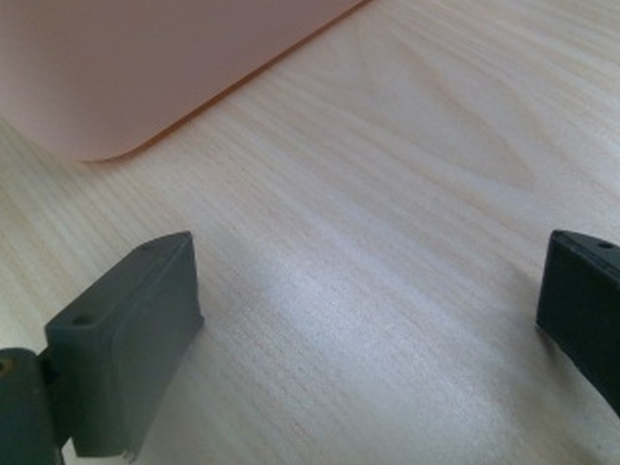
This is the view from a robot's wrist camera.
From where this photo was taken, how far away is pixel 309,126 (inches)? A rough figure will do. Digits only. 5
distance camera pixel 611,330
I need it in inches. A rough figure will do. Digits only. 3
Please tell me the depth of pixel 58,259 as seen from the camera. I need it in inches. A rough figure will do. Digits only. 5
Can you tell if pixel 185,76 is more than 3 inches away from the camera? Yes
